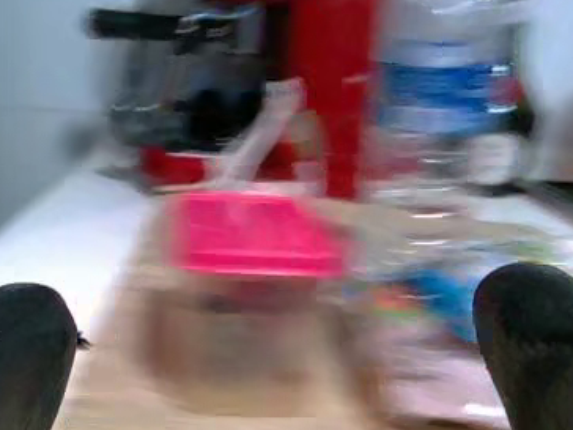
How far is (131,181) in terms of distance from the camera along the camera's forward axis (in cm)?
62.1

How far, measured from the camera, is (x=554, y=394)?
3.20 inches

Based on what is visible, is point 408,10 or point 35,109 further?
point 35,109

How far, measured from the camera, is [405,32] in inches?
12.60

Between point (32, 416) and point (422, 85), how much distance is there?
27.5cm

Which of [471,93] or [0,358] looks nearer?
[0,358]

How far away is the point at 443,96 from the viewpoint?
0.321 metres

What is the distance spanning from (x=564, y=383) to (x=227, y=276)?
15.1 centimetres

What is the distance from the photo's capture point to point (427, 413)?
9.15 inches

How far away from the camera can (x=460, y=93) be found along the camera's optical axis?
32.1 cm

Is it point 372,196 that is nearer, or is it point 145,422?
point 145,422

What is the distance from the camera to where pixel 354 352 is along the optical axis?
26.8 centimetres

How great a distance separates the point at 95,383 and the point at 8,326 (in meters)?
0.191

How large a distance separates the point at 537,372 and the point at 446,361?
16.4 centimetres

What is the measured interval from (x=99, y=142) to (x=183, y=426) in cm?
59.1

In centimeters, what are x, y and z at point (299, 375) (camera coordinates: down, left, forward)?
(6.6, -0.5, 26.2)

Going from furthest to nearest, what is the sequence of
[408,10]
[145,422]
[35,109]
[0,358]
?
[35,109]
[408,10]
[145,422]
[0,358]

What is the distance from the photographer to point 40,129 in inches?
29.85

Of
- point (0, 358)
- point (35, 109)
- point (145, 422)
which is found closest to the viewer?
point (0, 358)

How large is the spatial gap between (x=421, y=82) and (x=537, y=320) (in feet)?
0.824

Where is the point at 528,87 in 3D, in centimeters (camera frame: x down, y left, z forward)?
(-12.8, -24.4, 68.6)

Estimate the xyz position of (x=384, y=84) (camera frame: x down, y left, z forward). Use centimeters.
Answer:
(-6.5, -4.9, 33.2)

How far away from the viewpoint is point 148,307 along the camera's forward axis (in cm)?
32.4
